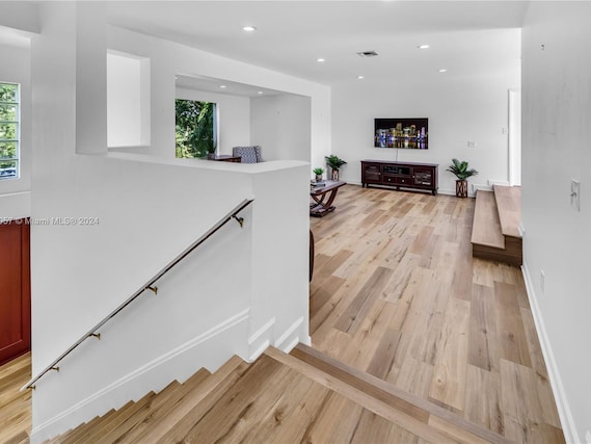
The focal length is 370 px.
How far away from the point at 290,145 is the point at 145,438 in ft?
28.3

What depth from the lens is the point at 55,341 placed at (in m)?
2.93

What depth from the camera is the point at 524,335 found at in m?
2.60

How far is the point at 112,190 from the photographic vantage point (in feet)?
7.54

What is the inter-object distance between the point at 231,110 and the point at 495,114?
20.3ft

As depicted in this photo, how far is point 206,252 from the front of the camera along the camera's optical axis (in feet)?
6.25

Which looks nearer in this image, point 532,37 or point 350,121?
point 532,37

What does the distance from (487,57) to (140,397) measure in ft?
21.8

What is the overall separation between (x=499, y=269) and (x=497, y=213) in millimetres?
2220

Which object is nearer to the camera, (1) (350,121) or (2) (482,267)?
(2) (482,267)

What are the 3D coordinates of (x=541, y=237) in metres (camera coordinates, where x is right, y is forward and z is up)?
(1.78, 2.66, -0.11)

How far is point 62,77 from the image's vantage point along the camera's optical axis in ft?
8.28

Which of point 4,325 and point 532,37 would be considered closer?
point 532,37

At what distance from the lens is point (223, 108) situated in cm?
942

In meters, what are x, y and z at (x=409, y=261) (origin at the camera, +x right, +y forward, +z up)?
(1.28, 4.13, -0.44)

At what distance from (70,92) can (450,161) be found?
7841mm

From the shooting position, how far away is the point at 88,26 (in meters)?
2.48

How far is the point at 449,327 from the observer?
2734mm

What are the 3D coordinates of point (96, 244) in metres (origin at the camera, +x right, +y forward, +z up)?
(-1.36, 2.53, -0.16)

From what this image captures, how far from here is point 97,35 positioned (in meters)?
2.54

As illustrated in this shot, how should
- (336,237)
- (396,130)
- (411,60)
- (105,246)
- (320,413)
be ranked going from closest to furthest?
(320,413) < (105,246) < (336,237) < (411,60) < (396,130)

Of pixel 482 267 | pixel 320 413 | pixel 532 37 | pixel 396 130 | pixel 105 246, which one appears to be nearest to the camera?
pixel 320 413

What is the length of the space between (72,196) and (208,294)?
137 cm
